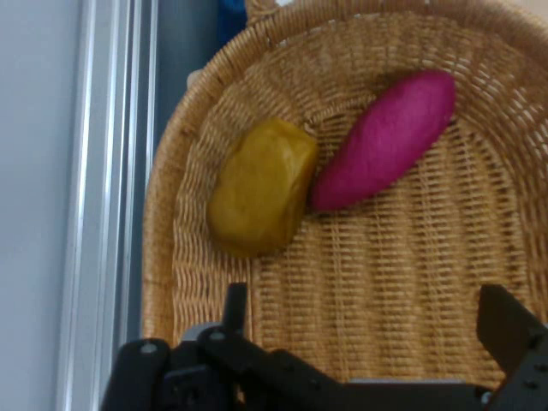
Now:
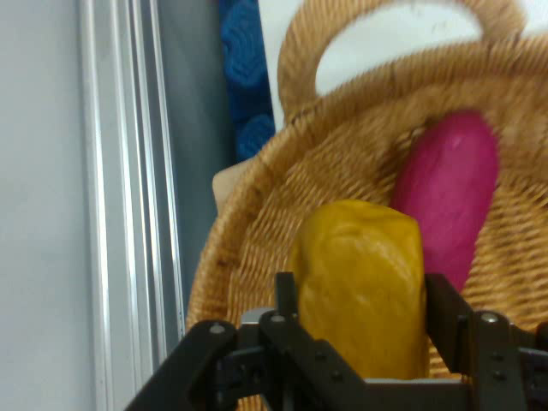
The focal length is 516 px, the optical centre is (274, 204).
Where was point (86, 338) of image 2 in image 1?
[63, 203]
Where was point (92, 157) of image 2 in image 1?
[85, 47]
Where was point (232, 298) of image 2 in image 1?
[189, 165]
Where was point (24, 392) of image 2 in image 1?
[6, 234]
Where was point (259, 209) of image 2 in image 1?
[219, 96]
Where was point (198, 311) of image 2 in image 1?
[160, 167]
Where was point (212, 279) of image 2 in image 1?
[175, 144]
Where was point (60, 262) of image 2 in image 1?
[47, 134]
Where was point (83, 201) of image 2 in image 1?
[73, 86]
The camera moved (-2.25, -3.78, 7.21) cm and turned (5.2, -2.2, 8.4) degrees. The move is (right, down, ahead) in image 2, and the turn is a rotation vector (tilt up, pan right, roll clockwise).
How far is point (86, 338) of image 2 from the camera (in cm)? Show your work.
In image 1: (63, 203)
Lens distortion: small
Without the rotation = (63, 203) rotated by (-5.2, 2.2, -8.4) degrees = (90, 279)
Parallax in y = 279 - 338 = -59 px
Pixels from centre = 279 - 204 = 75 px
Depth = (focal length * move down - pixels from centre * move ahead) / parallax = (516 * (-3.78) - 75 * 7.21) / (-59) = (-1950.48 - 540.75) / (-59) = -2491.23 / (-59) = 42.2 cm
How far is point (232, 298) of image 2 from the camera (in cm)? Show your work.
In image 1: (189, 165)
Lens distortion: small
Without the rotation = (189, 165) rotated by (-5.2, 2.2, -8.4) degrees = (208, 223)
Parallax in y = 223 - 298 = -75 px
Pixels from centre = 223 - 204 = 19 px
Depth = (focal length * move down - pixels from centre * move ahead) / parallax = (516 * (-3.78) - 19 * 7.21) / (-75) = (-1950.48 - 136.99) / (-75) = -2087.47 / (-75) = 27.8 cm
